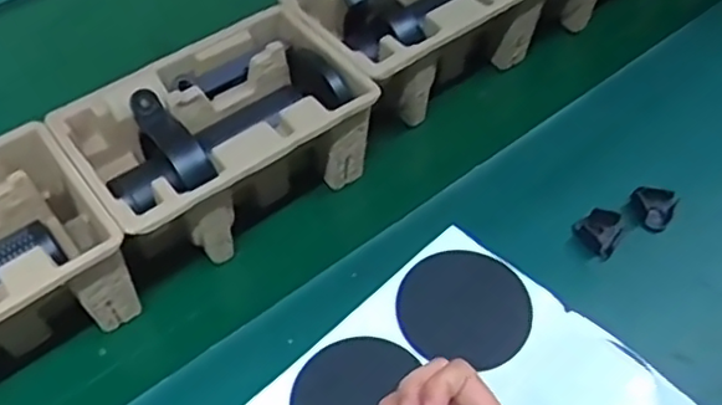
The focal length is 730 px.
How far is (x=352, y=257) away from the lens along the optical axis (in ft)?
2.08

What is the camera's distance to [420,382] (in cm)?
39.5

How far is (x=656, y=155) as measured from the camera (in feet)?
2.74

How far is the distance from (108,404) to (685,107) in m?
0.65

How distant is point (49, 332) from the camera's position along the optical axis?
57.3 centimetres

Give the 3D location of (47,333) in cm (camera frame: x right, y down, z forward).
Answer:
(-24.6, 10.3, 57.1)

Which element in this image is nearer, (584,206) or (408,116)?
(408,116)

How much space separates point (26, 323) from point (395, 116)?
364mm

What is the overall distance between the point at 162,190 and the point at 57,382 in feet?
0.66

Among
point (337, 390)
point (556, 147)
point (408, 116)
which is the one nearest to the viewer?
point (337, 390)

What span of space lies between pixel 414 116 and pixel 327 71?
4.91 inches

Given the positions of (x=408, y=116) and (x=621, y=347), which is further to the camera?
(x=408, y=116)

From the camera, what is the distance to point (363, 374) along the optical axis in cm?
48.2

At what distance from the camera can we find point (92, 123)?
1.863 feet

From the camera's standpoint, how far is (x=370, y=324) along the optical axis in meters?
0.53

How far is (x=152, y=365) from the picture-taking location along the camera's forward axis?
2.063 feet

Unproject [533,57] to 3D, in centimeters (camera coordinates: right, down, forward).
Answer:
(18.3, -15.4, 77.1)

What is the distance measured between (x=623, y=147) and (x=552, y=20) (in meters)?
0.17

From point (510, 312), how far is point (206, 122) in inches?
11.35

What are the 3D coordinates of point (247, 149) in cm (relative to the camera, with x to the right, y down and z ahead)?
(-8.5, -4.0, 54.4)

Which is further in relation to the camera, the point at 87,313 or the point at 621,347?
the point at 87,313

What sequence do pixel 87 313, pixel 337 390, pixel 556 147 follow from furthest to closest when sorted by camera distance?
pixel 556 147 > pixel 87 313 > pixel 337 390

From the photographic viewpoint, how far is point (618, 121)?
0.79m
